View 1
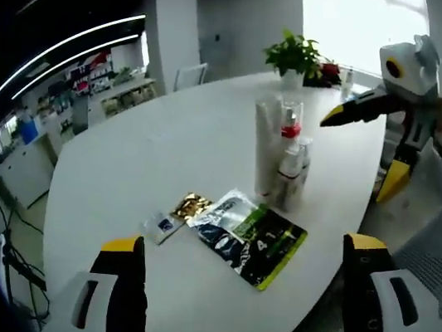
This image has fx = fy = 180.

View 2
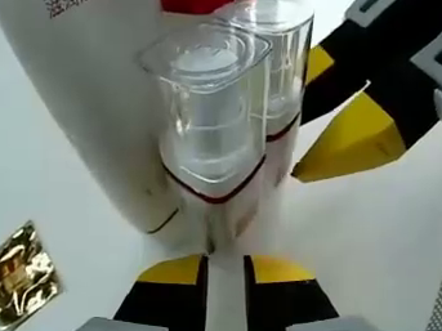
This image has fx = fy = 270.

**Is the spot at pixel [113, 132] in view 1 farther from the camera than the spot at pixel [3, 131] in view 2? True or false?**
true

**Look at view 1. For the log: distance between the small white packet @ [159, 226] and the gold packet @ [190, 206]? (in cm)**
6.7 centimeters

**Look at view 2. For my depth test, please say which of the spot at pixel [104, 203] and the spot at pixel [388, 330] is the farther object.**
the spot at pixel [104, 203]

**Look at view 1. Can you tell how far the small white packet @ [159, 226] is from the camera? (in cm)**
28.1 centimeters

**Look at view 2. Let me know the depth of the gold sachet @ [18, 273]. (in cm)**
13.7 centimeters

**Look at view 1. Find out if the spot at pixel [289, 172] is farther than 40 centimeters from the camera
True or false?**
false

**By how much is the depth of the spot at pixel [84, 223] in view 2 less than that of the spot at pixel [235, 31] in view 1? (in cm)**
206.0 centimeters

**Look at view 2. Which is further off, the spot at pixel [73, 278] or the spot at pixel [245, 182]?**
the spot at pixel [73, 278]

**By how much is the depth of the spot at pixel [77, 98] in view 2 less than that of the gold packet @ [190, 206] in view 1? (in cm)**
24.7 centimeters

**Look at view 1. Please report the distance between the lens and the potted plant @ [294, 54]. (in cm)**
78.1 centimeters

